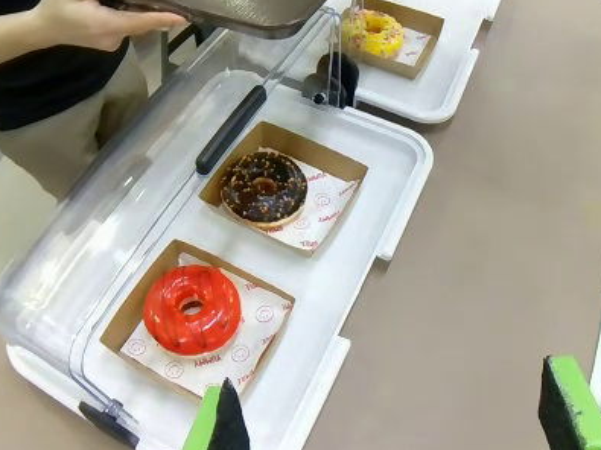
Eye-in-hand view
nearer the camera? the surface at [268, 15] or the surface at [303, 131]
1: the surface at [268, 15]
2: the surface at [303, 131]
1
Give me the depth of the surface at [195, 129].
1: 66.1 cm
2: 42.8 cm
2
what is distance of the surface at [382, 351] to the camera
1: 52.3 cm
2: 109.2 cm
1
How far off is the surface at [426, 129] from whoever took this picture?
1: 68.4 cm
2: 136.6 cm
1
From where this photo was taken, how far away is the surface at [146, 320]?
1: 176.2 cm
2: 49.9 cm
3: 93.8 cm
2
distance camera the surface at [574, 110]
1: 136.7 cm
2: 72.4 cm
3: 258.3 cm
2
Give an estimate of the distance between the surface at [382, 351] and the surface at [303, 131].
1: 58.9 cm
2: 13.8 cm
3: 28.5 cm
3
